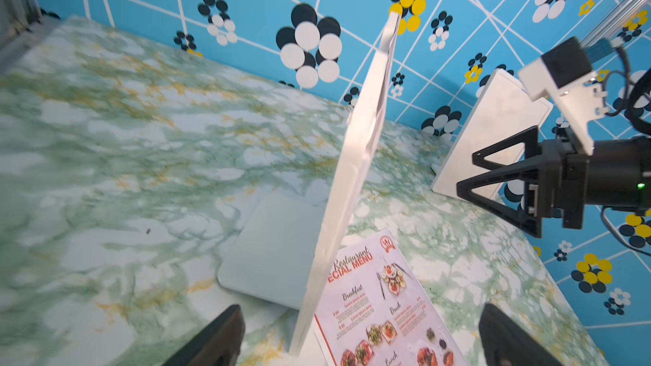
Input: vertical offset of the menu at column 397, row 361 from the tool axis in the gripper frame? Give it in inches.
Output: Move the gripper 11 in down.
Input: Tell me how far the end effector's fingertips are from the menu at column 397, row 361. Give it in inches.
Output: About 13 in from the menu at column 397, row 361.
